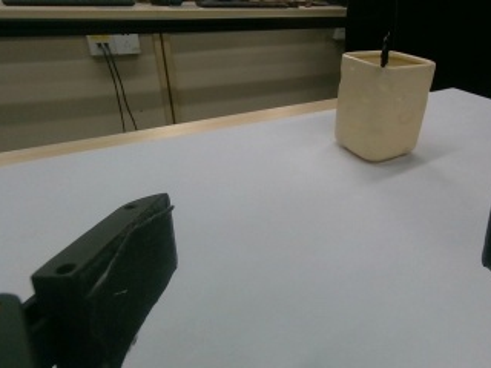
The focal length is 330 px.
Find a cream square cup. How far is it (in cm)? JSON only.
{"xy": [382, 92], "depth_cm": 33.6}
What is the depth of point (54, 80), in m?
1.183
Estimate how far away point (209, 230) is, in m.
0.272
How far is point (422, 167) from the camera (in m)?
0.381
